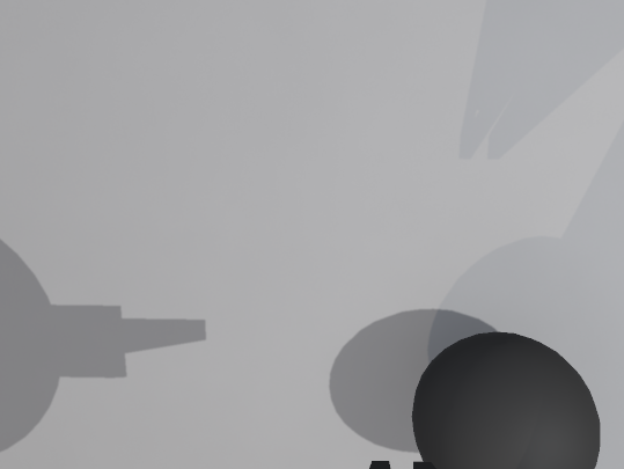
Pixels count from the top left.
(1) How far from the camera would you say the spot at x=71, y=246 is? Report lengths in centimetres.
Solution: 19.8
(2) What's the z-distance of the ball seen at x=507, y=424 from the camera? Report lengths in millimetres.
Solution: 149
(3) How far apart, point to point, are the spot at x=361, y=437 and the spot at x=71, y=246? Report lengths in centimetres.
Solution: 13.1
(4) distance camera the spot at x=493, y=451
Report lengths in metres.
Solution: 0.149
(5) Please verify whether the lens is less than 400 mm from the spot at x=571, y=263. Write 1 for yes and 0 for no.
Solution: 1
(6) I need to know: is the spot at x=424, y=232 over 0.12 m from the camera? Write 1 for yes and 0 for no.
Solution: 1
